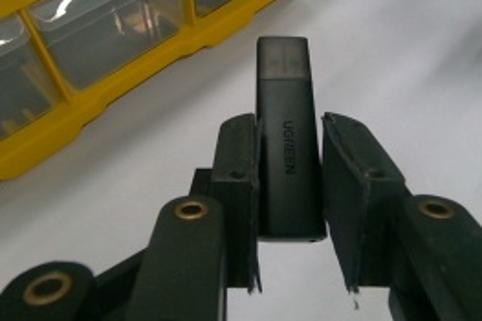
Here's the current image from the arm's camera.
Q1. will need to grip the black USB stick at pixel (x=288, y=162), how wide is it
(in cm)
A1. 1.3

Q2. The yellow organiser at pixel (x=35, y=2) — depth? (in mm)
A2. 224

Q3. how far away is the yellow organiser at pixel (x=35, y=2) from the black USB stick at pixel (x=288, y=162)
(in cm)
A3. 20.1

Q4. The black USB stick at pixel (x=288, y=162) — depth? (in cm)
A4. 9.2

